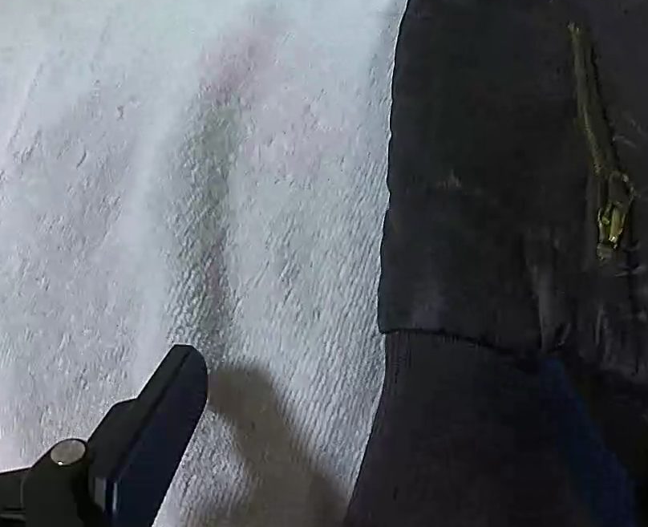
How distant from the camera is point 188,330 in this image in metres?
0.132

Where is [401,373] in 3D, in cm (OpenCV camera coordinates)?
(1.8, 2.7, 11.7)

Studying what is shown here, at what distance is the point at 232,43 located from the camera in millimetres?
175

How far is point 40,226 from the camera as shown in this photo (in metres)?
0.137

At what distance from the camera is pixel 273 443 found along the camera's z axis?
12.4 cm

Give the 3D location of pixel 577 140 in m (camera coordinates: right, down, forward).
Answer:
(0.090, -0.043, 0.154)

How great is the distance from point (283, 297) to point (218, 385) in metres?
0.031

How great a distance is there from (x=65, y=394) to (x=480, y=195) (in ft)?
0.430

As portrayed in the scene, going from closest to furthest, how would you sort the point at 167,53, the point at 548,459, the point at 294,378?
the point at 548,459
the point at 294,378
the point at 167,53

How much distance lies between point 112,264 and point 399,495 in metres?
0.100

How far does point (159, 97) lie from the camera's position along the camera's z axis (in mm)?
160

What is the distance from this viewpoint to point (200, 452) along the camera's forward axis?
0.120 meters

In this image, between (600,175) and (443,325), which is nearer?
(443,325)

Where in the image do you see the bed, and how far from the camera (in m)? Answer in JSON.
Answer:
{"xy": [67, 117], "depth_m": 0.152}

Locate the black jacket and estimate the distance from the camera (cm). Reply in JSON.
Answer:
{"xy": [613, 149], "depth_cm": 15.7}

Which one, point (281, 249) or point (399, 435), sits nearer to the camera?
point (399, 435)

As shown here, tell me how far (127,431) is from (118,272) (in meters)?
0.066

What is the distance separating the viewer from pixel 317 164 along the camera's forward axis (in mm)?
160

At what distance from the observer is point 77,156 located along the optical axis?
5.79 inches
